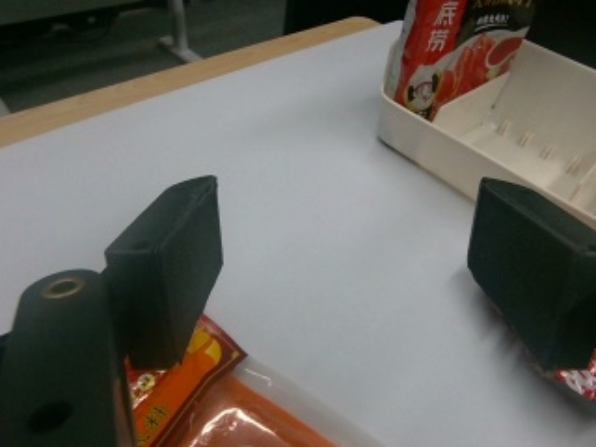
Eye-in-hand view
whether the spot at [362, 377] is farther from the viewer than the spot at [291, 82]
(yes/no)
no
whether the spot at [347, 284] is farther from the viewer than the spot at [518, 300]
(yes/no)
yes
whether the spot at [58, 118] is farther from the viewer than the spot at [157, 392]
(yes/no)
yes
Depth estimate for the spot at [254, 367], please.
230 millimetres
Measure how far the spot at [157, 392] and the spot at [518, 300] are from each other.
183 millimetres
